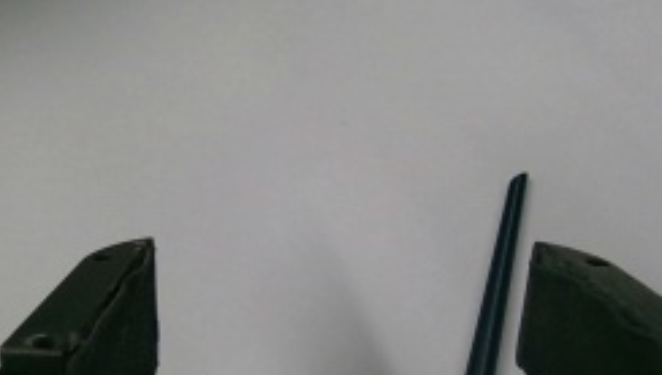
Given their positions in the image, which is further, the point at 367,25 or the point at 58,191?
the point at 367,25

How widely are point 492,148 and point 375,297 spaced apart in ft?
0.218

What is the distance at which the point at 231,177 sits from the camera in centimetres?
21.5

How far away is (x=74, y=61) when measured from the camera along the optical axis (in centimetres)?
27.7

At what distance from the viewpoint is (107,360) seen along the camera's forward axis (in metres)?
0.073

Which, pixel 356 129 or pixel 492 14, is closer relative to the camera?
pixel 356 129

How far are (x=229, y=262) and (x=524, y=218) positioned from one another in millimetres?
94

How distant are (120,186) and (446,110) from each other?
12.5 cm

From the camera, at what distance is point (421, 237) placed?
0.187m

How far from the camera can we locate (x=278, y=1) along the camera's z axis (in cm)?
27.6

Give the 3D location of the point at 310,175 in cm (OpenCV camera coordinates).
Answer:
(-0.8, -0.4, 21.0)

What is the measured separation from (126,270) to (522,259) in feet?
0.413

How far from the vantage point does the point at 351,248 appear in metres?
0.188

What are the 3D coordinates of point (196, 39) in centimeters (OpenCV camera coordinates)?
(-6.2, -6.7, 27.0)

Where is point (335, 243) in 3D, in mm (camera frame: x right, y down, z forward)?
(1, 18, 191)

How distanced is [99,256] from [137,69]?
7.57 inches

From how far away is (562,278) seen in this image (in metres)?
0.091

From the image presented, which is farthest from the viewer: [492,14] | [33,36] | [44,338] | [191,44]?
[33,36]

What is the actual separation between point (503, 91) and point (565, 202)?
51mm

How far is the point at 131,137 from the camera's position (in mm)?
238

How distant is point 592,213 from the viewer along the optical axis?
0.182m

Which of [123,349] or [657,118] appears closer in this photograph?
[123,349]

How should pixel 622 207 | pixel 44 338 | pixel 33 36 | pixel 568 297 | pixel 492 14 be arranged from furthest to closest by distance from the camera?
pixel 33 36, pixel 492 14, pixel 622 207, pixel 568 297, pixel 44 338
